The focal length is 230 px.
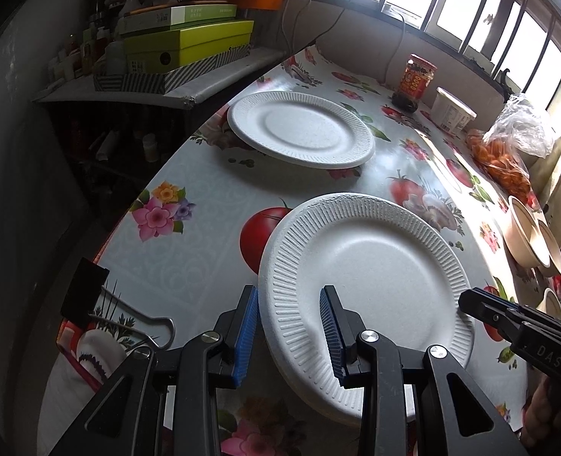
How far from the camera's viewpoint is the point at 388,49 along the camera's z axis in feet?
1.56

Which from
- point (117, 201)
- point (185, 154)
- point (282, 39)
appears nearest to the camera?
point (185, 154)

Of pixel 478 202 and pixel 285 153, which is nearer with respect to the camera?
pixel 285 153

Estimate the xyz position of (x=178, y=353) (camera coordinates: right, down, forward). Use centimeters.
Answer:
(-3.7, 4.5, 7.0)

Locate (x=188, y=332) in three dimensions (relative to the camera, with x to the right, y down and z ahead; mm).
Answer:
(-57, 64, 125)

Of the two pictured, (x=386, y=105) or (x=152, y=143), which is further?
(x=152, y=143)

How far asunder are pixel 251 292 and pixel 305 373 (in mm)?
49

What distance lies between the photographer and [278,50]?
556 millimetres

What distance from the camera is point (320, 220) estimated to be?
0.16m

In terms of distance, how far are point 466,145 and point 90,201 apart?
1.36 metres

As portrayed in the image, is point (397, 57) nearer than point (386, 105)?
No

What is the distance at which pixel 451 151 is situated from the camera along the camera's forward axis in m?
0.35

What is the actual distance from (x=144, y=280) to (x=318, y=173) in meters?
0.18

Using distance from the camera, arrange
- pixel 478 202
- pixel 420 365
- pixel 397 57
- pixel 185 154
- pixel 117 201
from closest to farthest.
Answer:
pixel 420 365
pixel 185 154
pixel 478 202
pixel 397 57
pixel 117 201

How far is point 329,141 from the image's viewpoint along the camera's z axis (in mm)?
251

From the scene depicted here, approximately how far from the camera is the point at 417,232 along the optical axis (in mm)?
173

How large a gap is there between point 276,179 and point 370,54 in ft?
2.01

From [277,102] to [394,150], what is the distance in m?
0.18

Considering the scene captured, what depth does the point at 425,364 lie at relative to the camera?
0.06m

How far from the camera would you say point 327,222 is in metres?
0.16

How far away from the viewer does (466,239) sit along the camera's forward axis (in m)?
0.21

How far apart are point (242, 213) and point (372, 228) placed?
10.4 cm

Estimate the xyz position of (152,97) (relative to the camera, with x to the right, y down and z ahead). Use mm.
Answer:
(-213, -216, 298)
